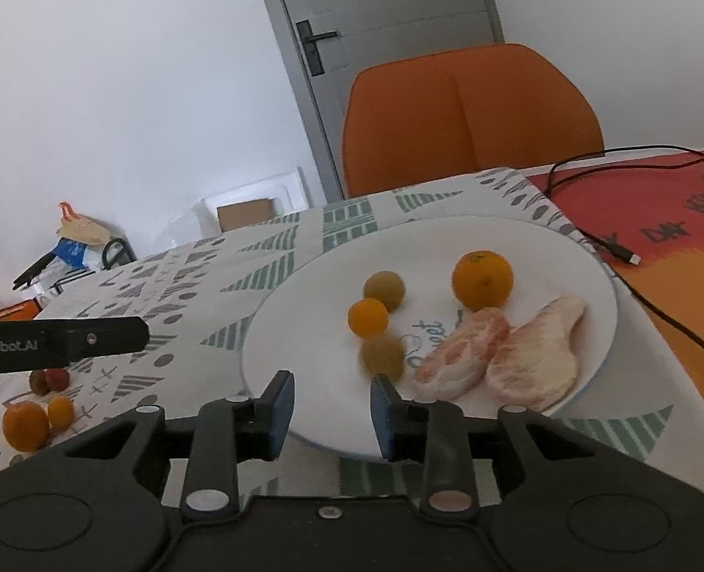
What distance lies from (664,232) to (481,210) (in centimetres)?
17.5

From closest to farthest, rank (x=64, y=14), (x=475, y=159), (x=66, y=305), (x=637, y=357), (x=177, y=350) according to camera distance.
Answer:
1. (x=637, y=357)
2. (x=177, y=350)
3. (x=66, y=305)
4. (x=475, y=159)
5. (x=64, y=14)

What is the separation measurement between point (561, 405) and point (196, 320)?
28.5cm

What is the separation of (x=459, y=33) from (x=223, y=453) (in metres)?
1.735

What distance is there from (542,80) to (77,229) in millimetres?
1919

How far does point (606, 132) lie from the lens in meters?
0.946

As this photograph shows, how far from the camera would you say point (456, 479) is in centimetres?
6.3

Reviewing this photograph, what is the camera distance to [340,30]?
138.6cm

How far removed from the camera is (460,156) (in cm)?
69.8

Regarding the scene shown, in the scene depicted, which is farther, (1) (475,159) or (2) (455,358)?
(1) (475,159)

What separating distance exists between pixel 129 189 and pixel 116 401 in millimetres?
1740

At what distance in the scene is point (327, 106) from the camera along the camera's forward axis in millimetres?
1536

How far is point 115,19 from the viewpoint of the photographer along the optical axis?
50.93 inches

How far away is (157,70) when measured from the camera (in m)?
1.431

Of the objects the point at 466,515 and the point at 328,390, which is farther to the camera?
the point at 328,390

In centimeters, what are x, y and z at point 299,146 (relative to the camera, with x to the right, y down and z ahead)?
(-21.3, -57.4, 162.1)

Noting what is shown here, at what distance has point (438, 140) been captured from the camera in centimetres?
68.6

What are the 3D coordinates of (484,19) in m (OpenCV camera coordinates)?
(0.546, -1.065, 1.353)

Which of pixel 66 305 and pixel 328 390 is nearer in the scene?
pixel 328 390

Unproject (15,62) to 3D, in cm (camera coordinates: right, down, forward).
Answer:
(-166.2, -112.1, 131.0)

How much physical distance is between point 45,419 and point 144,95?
1680 millimetres

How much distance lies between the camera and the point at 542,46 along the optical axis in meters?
1.113

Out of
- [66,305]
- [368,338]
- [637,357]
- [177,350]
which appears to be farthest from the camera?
[66,305]
